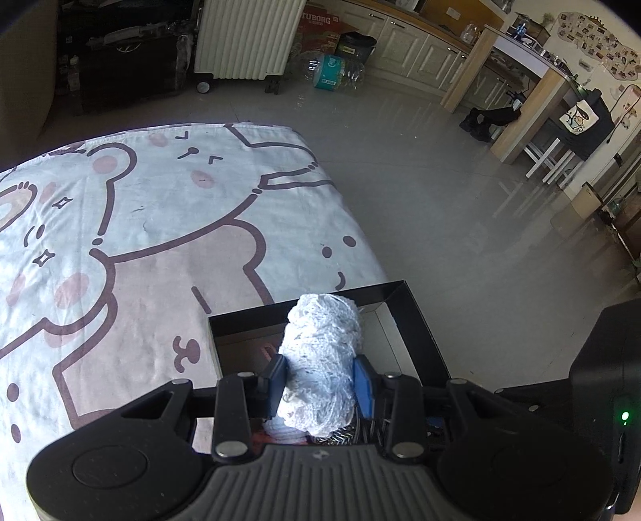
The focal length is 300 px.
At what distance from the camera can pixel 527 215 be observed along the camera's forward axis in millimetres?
1139

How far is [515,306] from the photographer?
748mm

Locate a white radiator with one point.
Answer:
[244, 36]

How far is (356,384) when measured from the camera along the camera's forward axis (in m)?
0.135

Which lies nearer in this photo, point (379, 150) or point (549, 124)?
point (379, 150)

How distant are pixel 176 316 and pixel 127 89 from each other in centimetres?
93.8

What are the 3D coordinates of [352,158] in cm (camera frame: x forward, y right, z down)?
(85.5, 10.2, -41.3)

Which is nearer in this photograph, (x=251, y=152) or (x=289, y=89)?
(x=251, y=152)

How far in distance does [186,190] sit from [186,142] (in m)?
0.125

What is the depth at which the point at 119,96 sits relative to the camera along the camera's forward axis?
67.1 centimetres

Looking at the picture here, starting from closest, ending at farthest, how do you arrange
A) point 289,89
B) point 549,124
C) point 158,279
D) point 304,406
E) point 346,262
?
1. point 304,406
2. point 158,279
3. point 346,262
4. point 289,89
5. point 549,124

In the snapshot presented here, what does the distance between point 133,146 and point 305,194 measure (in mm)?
307

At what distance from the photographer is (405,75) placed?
62.06 inches

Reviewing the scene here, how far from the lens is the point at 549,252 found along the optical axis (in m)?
1.040

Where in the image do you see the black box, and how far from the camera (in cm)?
(408, 316), 30.6 cm

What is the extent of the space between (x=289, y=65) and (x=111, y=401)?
4.726 ft

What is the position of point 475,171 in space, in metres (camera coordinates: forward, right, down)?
(1.157, 0.713, -0.554)

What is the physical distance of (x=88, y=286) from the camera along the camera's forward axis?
0.260 metres

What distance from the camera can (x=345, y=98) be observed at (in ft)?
3.719
